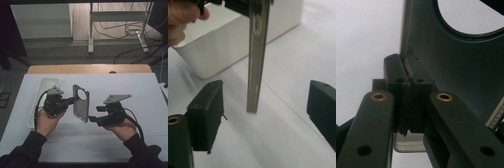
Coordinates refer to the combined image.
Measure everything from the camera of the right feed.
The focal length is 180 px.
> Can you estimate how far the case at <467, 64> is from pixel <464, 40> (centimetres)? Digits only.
2.0
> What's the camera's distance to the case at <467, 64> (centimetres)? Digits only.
14.2
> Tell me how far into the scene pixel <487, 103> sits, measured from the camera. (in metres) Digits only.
0.170
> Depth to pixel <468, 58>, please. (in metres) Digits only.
0.139
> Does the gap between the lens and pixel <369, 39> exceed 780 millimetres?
no
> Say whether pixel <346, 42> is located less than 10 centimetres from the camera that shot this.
no
